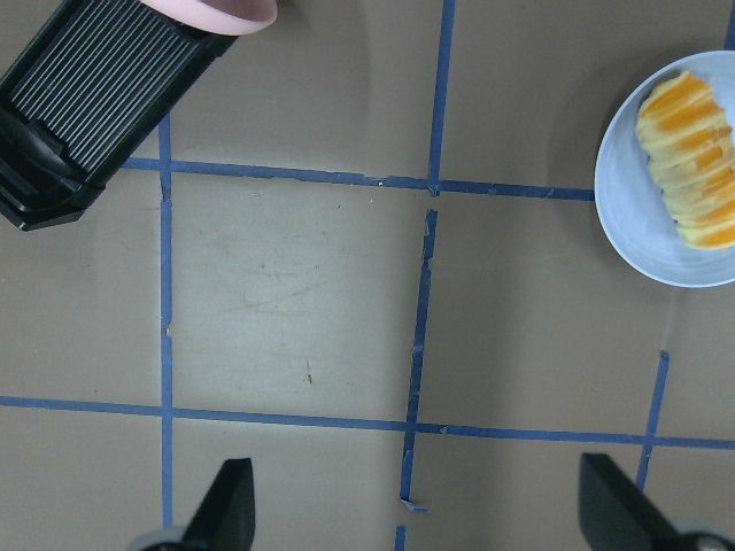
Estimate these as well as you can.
(1) The bread at (693, 160) is how far from the camera? Use a full sentence.
Solution: The estimated depth of the bread at (693, 160) from the camera is 43.1 cm.
(2) To get the tool pointing straight at the bread at (693, 160), which way do I go and by how much? Use a full sentence.
Solution: To point right at the bread at (693, 160), I need to shift 24.7 cm to the right and 12.1 cm up.
